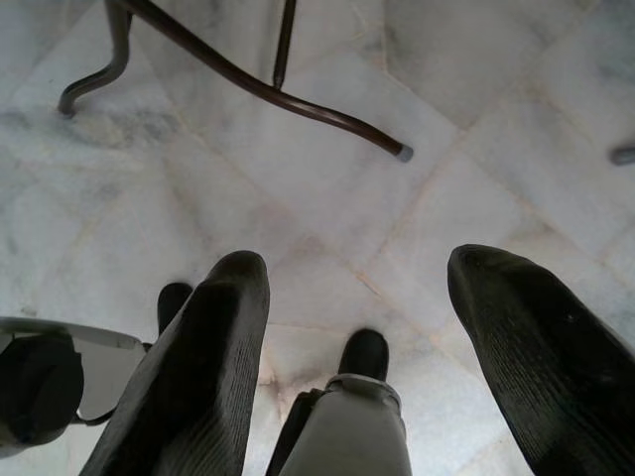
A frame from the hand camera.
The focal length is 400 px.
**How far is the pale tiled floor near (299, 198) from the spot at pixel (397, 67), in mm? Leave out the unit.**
282

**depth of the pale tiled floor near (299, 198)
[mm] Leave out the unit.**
671

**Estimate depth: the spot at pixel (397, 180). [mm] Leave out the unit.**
655

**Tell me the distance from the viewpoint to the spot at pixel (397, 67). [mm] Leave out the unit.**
678

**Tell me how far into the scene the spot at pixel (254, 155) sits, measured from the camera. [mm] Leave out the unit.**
690

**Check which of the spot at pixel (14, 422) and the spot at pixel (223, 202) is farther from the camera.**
spot at pixel (223, 202)

